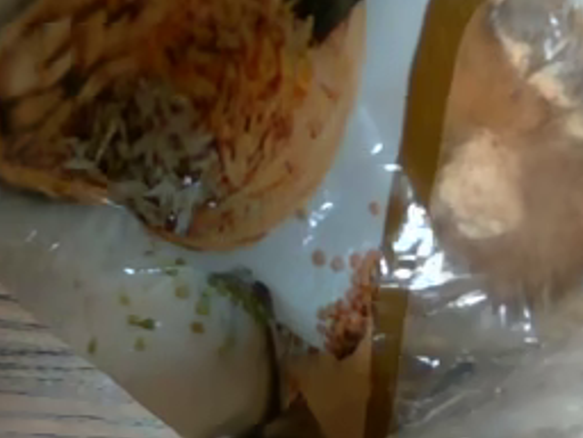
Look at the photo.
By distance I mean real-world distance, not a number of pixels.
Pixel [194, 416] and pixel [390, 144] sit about 43 mm from each other.
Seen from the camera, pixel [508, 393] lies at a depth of 100 mm.
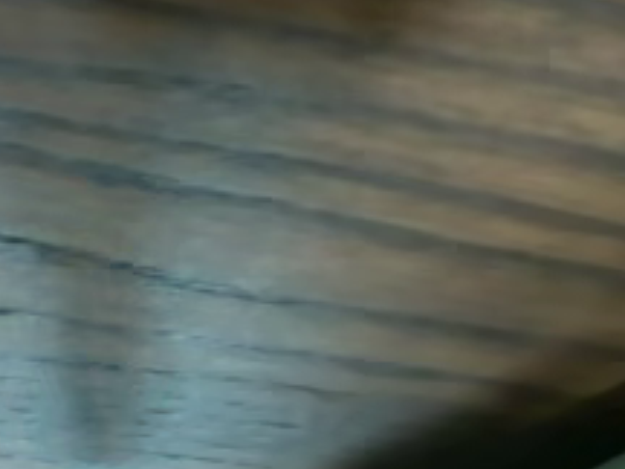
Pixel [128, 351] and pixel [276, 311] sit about 16 mm from each other.
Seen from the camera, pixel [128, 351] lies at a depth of 99 mm.
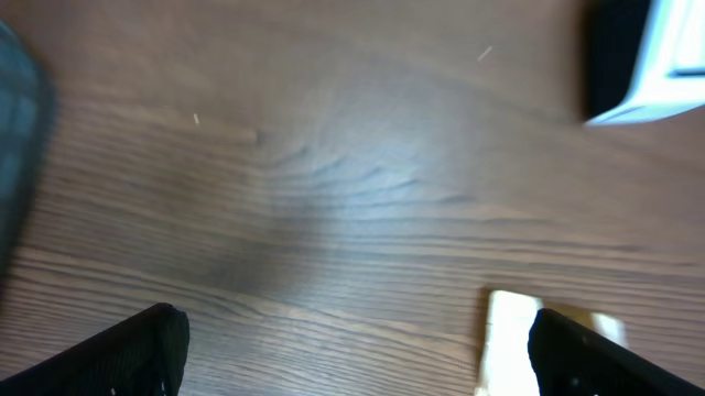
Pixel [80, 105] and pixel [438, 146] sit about 269 mm from each other.
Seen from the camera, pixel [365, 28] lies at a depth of 285 mm.
